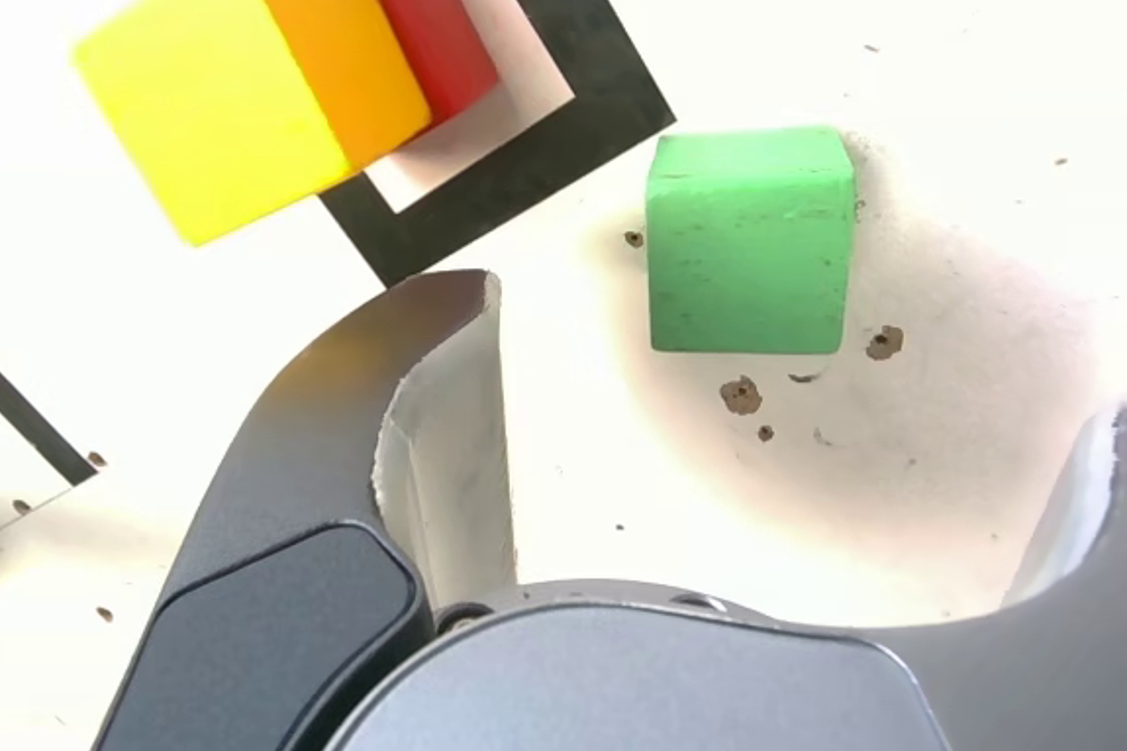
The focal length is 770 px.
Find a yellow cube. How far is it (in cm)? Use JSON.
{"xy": [253, 83], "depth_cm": 12.3}
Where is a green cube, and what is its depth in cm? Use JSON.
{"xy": [749, 210], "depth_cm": 15.3}
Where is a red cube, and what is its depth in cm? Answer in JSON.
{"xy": [445, 53], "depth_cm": 16.5}
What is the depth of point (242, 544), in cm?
7.4
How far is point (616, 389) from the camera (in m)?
0.230
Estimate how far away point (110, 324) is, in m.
0.271
